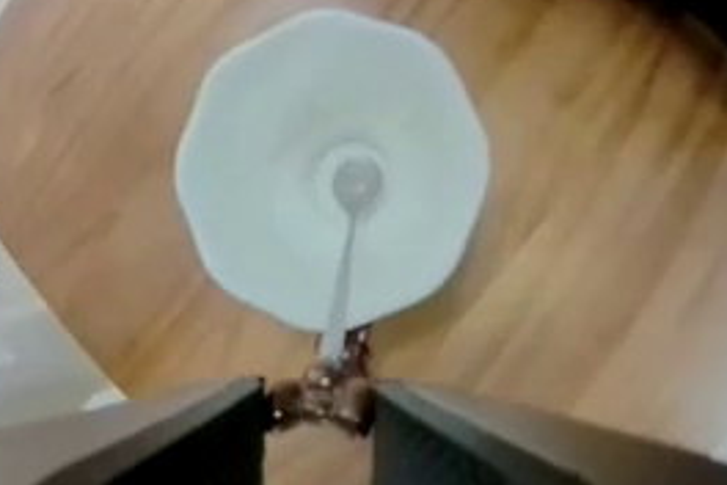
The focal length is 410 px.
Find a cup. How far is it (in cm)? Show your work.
Pixel: (254, 186)
Edge pixels: (198, 252), (465, 92)
Size in pixels = sqrt((465 - 198)^2 + (252 - 92)^2) = 311 px
Physical size: about 10.3 cm
Distance = focal length * physical size / size in pixels = 410 * 10.3 / 311 = 13.6 cm
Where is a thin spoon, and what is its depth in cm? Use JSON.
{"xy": [342, 254], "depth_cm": 13.9}
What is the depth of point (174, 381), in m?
0.23
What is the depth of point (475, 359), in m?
0.20
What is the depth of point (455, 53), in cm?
20.7
